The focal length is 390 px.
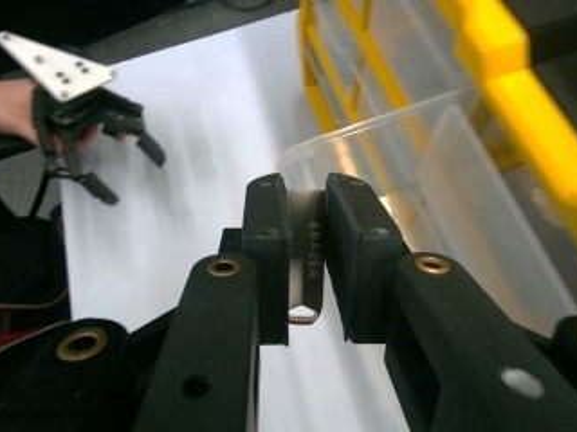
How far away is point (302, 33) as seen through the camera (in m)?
0.44

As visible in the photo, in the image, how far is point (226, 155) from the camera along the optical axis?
50.8 centimetres

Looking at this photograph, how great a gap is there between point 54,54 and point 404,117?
0.33 metres

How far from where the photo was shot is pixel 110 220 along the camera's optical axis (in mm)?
487

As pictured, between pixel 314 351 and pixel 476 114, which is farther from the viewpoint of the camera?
pixel 314 351

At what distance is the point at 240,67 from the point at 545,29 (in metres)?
0.47

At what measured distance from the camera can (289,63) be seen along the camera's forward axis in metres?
0.56

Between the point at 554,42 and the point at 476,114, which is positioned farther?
the point at 476,114

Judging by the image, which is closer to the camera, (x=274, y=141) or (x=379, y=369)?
(x=379, y=369)

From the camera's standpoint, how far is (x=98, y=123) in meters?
0.41

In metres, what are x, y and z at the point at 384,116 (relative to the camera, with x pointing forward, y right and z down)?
(0.169, 0.041, -0.043)

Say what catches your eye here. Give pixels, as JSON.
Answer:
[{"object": "small pale eraser", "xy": [307, 261]}]

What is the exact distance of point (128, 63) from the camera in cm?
58.8

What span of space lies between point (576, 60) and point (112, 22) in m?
1.62

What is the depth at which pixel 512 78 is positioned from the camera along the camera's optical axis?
0.511 ft

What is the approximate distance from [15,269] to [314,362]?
381 mm

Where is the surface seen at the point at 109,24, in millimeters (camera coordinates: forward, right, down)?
(1429, -668, -715)

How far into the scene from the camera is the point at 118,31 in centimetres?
146.7
